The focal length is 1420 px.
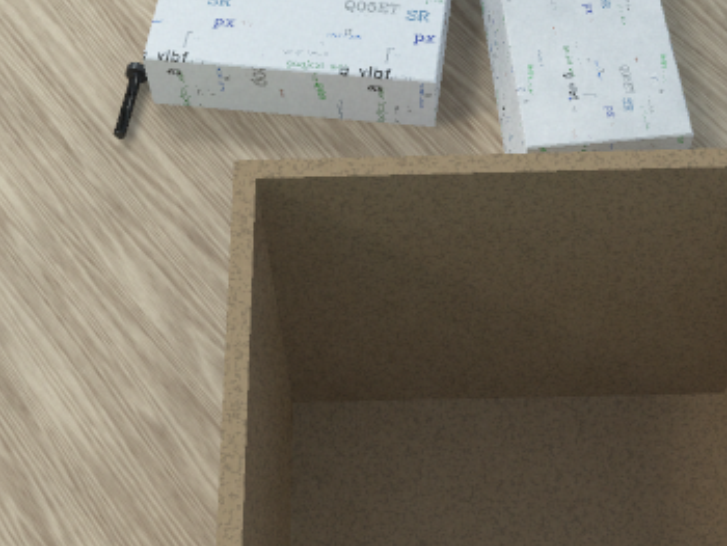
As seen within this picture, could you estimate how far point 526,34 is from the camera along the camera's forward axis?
0.633 metres

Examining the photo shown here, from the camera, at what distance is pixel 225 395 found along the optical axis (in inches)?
16.84

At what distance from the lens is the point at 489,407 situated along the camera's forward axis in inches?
23.91

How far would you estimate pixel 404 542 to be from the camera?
577 millimetres

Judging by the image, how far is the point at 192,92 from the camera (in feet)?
2.267

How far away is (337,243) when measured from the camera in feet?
1.653

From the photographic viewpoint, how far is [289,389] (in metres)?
0.595
